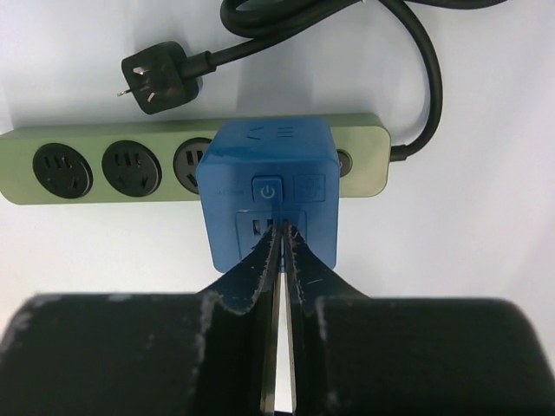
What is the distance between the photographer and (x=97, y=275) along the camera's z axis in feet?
0.936

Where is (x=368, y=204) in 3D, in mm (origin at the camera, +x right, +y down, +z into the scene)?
(63, -4, 243)

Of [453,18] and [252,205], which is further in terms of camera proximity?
[453,18]

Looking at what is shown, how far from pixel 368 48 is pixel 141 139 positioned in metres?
0.147

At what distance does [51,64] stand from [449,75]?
9.83 inches

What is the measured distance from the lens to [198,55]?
0.190 m

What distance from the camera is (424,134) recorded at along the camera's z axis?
21.1cm

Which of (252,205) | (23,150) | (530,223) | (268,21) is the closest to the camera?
(252,205)

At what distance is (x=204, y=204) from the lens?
14.9 cm

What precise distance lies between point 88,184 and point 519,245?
30.6cm

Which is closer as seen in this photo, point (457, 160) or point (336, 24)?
point (336, 24)

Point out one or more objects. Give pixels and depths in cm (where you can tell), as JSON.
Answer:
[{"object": "green strip", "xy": [364, 165], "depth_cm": 20.2}, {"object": "blue cube", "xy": [260, 165], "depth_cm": 14.0}, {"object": "coiled cord", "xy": [434, 78]}]

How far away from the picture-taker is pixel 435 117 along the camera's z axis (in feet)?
0.676

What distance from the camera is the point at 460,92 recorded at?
20.8 cm

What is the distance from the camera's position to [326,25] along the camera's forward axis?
0.645 ft

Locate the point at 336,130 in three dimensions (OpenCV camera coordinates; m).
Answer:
(0.032, -0.046, 0.195)

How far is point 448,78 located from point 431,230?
105mm

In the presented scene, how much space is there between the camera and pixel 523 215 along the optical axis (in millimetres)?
240
